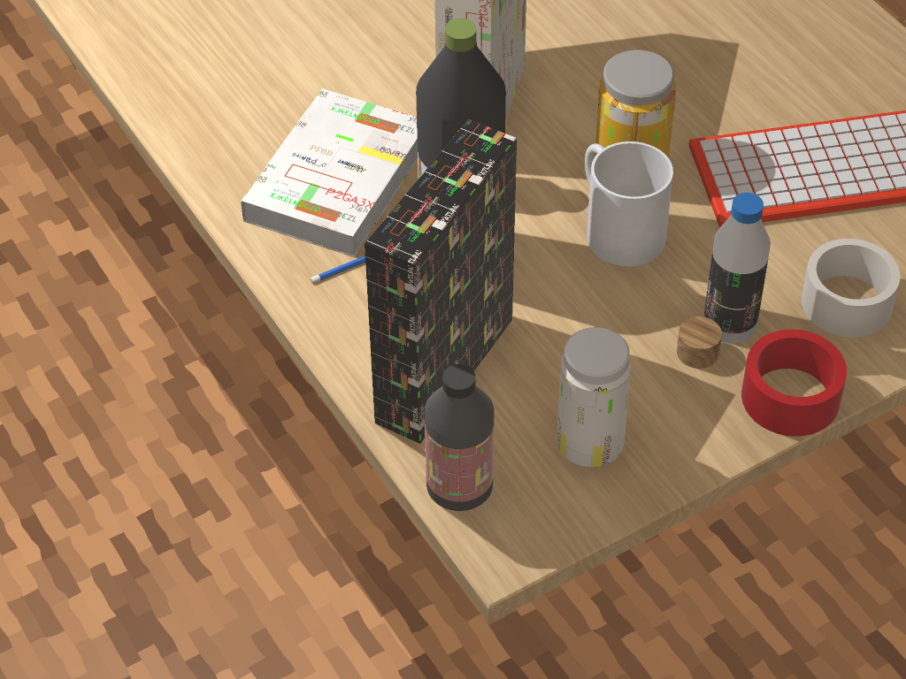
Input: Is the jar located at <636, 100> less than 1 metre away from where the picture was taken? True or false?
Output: False
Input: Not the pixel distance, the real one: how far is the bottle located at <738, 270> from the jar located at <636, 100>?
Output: About 0.23 metres
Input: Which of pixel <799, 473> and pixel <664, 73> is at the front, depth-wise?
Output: Pixel <664, 73>
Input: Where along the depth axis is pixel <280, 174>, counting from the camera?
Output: About 2.16 metres
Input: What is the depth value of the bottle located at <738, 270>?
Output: About 1.96 metres
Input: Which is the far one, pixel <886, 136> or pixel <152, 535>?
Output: Pixel <152, 535>
